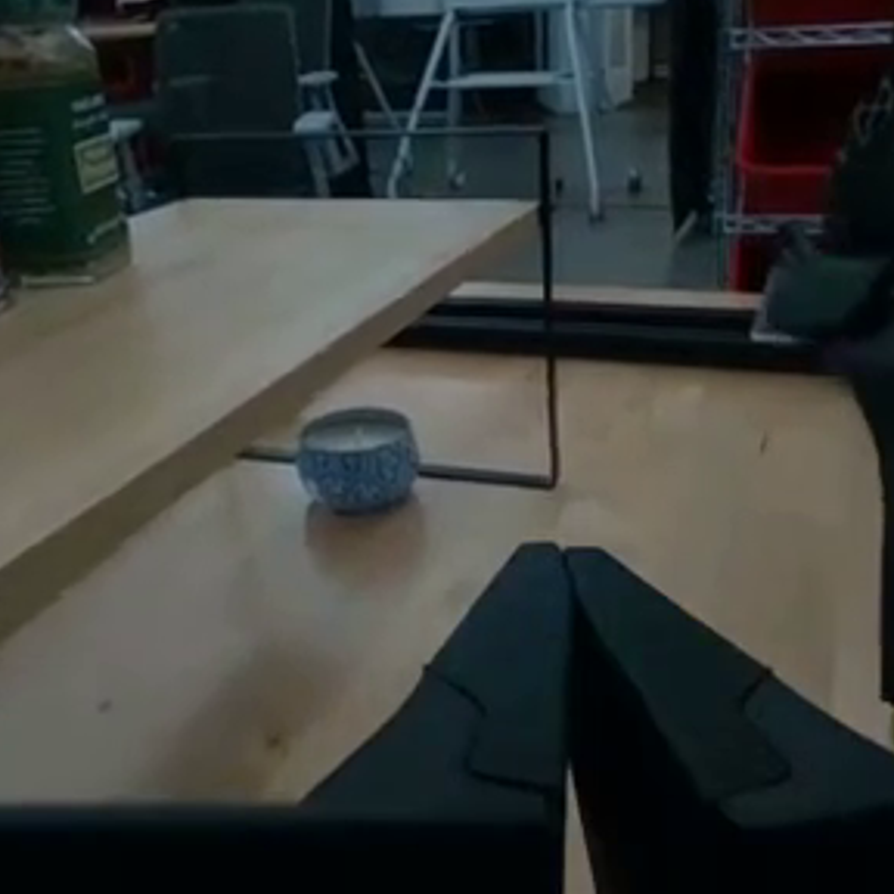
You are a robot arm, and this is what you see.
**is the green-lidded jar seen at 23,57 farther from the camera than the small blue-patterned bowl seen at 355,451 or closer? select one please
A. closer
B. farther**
A

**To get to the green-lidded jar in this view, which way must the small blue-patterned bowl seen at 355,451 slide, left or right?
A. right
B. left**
B

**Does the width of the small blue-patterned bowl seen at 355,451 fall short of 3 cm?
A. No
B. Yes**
A

